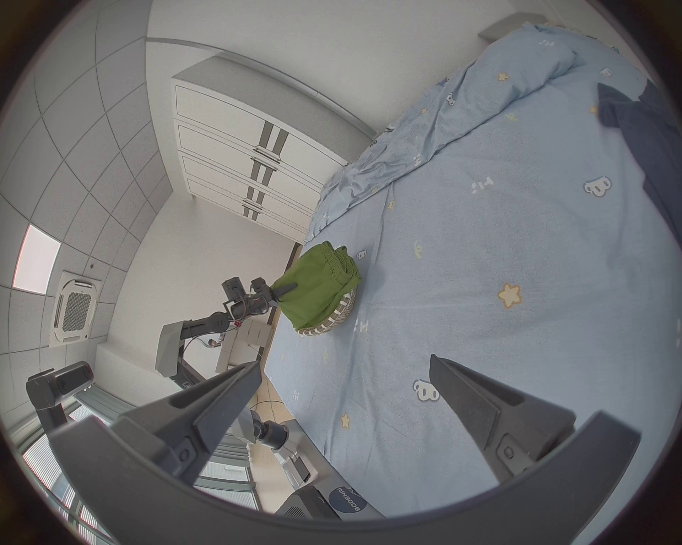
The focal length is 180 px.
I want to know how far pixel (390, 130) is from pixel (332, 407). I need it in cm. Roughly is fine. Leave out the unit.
123
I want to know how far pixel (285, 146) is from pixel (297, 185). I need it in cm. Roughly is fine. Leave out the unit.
40
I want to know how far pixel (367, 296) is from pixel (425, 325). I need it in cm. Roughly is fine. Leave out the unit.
20
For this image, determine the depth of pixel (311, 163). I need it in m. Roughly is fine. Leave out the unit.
1.29
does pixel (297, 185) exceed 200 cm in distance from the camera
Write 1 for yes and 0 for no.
0
